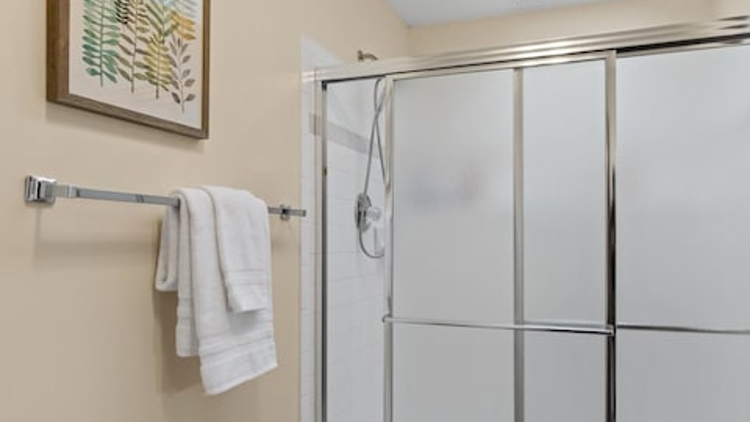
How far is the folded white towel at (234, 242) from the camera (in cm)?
132.7
